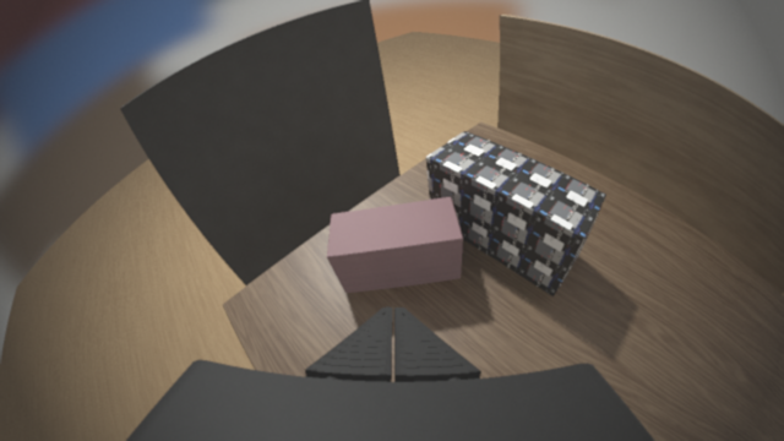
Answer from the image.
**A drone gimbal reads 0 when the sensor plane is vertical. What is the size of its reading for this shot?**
roughly 46 degrees

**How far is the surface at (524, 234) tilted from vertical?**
roughly 0 degrees

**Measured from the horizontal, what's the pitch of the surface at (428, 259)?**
roughly 90 degrees

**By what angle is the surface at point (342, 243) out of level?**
roughly 0 degrees

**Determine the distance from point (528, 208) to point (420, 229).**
roughly 12.6 cm

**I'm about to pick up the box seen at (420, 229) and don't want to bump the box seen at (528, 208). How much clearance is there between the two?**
roughly 0.9 cm

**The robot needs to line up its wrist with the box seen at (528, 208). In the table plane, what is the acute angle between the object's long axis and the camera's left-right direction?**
roughly 47 degrees

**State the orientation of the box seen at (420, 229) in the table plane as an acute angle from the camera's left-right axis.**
roughly 3 degrees

